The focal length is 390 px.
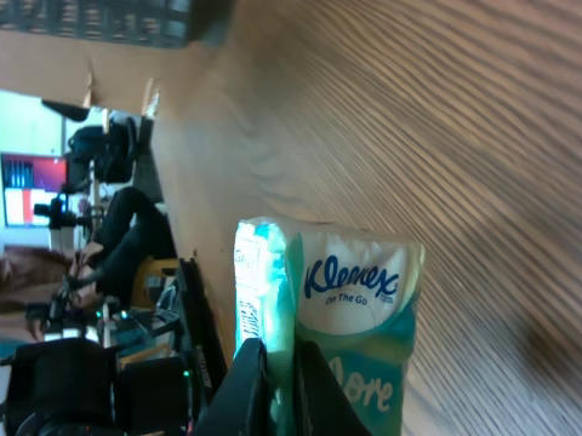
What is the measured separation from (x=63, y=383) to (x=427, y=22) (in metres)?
0.335

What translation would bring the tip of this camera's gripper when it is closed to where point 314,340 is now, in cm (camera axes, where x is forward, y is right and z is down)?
(0.4, 0.6, -0.3)

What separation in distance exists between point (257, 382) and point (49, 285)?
221.6cm

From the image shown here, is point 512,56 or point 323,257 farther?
point 512,56

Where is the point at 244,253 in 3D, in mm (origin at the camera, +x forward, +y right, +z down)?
(100, -12, 9)

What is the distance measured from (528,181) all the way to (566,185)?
12 millimetres

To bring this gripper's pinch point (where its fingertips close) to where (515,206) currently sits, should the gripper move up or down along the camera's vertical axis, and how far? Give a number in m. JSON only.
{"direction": "up", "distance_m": 0.038}

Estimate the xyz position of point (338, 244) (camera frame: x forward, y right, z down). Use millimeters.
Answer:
(100, 12, 7)

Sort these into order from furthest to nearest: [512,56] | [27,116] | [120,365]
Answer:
1. [27,116]
2. [120,365]
3. [512,56]

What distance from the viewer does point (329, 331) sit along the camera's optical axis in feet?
0.331

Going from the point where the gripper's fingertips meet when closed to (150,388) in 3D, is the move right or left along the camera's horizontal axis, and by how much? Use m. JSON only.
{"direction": "left", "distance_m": 0.122}

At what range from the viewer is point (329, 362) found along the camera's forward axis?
0.102m

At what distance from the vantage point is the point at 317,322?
3.91 inches

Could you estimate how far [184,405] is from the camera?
1.154ft

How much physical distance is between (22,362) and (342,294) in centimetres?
31.4

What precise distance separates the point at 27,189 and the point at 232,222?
135.08 inches

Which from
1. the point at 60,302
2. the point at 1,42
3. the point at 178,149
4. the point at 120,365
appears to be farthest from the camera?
the point at 60,302

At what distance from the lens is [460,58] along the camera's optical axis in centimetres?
15.5

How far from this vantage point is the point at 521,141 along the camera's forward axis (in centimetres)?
13.2

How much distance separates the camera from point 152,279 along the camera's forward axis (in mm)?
1731

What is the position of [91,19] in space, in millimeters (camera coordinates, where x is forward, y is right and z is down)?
(360, -184, -183)

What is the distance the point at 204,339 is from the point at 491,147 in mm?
337

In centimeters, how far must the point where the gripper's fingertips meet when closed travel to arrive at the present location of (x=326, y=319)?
1.4

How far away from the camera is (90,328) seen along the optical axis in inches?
68.71

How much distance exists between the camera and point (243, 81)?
1.187 feet

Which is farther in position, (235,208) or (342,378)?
(235,208)

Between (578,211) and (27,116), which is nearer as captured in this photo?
(578,211)
